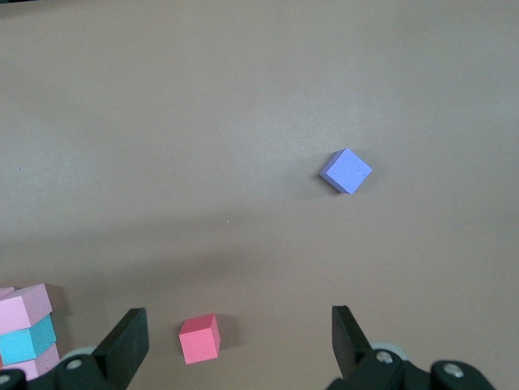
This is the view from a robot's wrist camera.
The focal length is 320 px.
Q: Looking at the pink block located at (199, 332), how wide is it? (Unit: cm)
A: 7.1 cm
Q: I want to know how far the pink block located at (199, 332) is from the camera. (Unit: cm)
A: 57.0 cm
